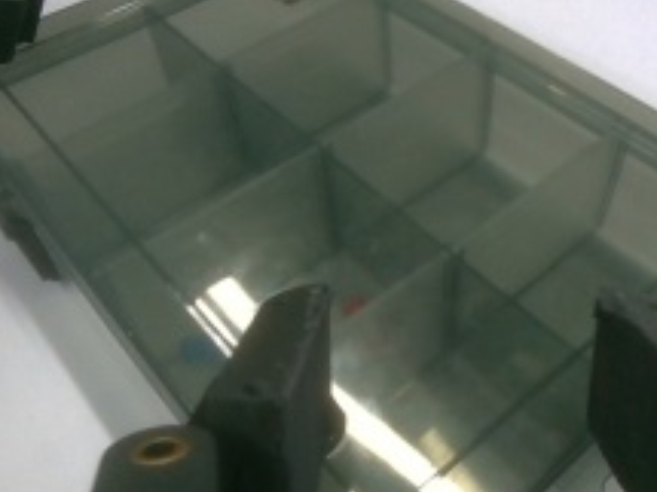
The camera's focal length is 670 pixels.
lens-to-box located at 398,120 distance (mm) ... 187
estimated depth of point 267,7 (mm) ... 255
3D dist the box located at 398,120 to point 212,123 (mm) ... 59
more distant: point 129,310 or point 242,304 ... point 242,304
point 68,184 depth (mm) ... 181
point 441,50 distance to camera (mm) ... 216
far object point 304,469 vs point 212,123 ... point 212,123
